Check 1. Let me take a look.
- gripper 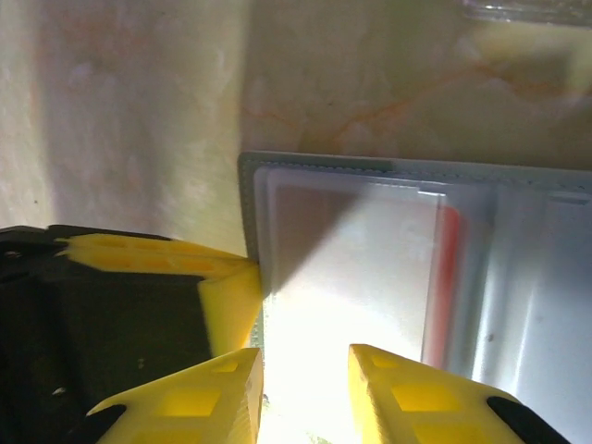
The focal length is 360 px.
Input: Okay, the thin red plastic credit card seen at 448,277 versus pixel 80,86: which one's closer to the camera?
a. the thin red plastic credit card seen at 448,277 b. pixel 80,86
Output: a
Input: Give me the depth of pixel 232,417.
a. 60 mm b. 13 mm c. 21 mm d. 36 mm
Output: a
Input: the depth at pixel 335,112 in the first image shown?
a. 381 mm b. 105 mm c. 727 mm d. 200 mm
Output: b
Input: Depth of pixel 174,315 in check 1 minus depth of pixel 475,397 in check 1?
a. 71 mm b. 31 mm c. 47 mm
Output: b
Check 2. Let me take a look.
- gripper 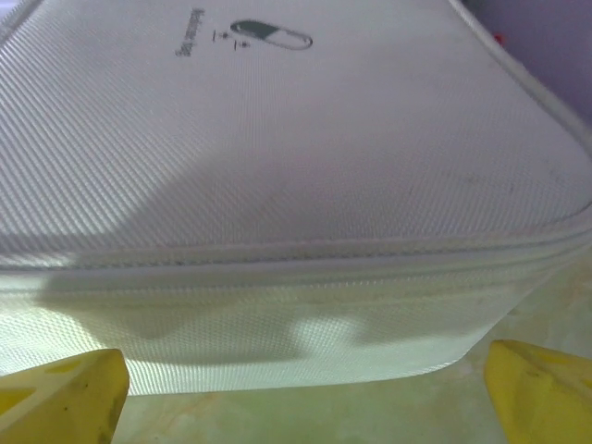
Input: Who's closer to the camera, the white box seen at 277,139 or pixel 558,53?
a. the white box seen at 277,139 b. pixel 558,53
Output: a
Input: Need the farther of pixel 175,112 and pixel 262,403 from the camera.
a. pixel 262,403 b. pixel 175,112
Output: a
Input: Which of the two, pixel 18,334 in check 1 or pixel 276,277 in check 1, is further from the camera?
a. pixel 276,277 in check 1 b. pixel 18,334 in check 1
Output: a
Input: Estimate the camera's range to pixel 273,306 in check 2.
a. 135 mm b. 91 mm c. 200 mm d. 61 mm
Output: b
